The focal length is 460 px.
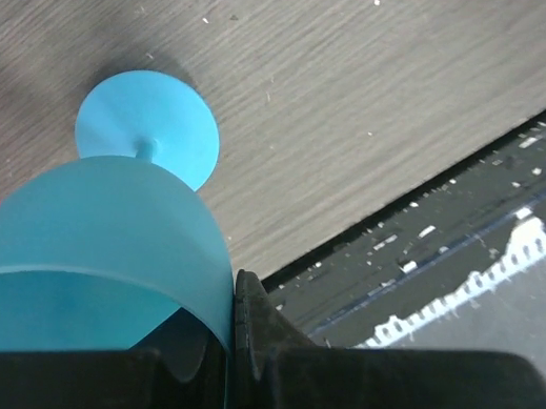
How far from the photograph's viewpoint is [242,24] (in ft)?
0.804

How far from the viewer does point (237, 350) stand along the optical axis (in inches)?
3.23

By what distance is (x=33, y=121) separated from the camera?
0.242m

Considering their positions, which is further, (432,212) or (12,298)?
(432,212)

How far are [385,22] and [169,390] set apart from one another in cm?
26.3

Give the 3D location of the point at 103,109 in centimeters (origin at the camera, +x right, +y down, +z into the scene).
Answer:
(-9.0, -5.0, 23.6)

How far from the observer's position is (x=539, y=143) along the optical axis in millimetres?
336

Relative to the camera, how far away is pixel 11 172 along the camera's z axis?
25.3cm

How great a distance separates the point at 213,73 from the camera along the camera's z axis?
0.833 ft

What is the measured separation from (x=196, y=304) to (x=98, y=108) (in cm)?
18.1

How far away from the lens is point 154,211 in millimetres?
106

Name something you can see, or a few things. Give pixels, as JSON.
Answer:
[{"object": "teal wine glass", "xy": [96, 230]}]

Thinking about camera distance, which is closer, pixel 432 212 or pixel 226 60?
pixel 226 60

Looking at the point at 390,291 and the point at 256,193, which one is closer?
the point at 256,193

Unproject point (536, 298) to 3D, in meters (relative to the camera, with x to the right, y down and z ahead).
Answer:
(0.236, 0.085, 0.424)

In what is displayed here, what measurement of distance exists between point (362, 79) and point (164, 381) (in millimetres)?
262

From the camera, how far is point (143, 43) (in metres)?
0.237

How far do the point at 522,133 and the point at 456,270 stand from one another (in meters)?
0.118
